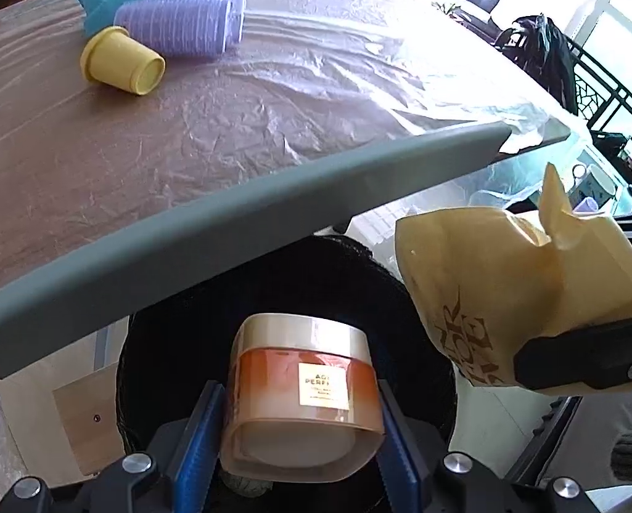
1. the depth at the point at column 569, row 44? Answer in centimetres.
151.9
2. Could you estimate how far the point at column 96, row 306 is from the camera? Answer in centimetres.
11.4
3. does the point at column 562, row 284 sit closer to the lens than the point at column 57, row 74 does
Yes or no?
yes
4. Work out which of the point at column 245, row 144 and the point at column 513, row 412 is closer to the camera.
point at column 245, row 144
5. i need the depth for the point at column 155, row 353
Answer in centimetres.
23.6
